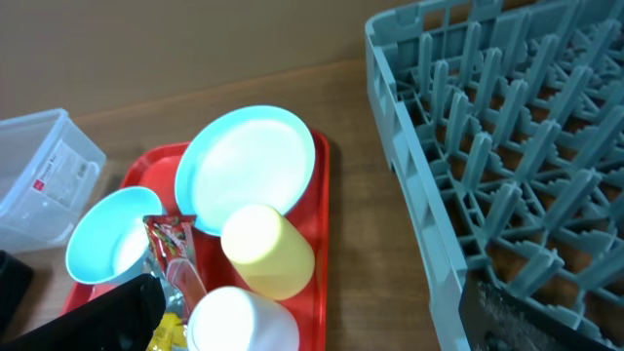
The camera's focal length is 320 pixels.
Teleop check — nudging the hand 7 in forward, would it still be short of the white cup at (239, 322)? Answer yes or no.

No

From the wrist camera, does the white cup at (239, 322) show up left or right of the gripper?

Left

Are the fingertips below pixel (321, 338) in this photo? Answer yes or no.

No

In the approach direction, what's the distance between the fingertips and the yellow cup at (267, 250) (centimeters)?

13.3 cm

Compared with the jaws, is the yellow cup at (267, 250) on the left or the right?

Left

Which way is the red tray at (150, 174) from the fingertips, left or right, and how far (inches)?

9.2 in to the left

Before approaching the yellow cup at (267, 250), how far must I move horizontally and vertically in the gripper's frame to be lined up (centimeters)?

3.4 cm to the left, then 8.8 cm down

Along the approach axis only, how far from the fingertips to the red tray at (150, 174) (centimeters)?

34.7 cm

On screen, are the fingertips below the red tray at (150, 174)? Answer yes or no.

Yes

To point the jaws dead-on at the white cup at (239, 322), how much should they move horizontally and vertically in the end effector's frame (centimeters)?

5.0 cm to the left, then 11.7 cm down

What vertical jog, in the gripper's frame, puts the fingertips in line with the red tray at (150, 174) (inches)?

4.7 in down

